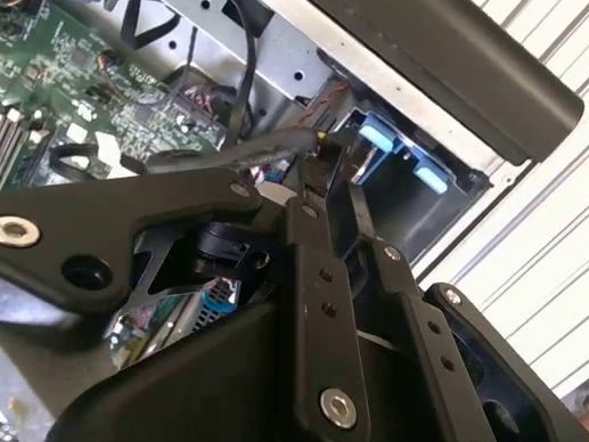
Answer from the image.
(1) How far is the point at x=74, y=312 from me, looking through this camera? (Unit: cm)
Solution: 6.4 centimeters
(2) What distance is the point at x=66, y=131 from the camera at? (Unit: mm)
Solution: 352 millimeters
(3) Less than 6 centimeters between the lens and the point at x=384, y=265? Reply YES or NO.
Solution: NO
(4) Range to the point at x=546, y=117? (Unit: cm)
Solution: 17.5 centimeters
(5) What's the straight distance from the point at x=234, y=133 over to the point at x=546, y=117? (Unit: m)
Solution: 0.156 meters
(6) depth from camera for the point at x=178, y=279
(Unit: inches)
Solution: 4.0 inches
